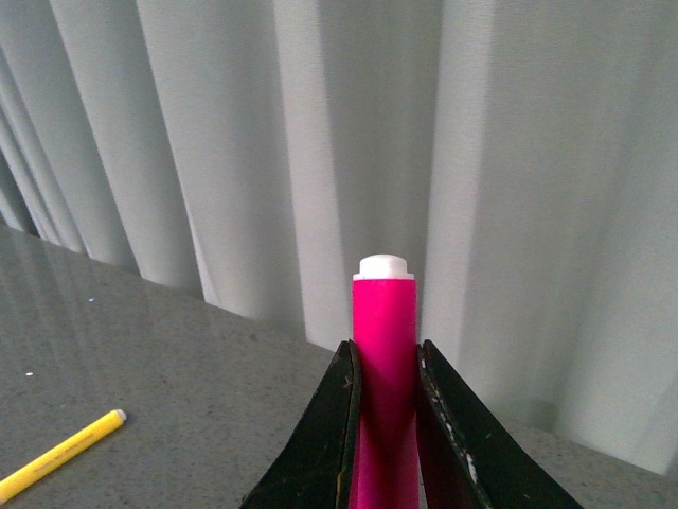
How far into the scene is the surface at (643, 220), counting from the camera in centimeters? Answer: approximately 27.5 centimetres
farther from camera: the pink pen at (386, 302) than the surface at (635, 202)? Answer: no
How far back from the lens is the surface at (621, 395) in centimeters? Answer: approximately 32.1 centimetres
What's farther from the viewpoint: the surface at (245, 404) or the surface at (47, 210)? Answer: the surface at (47, 210)
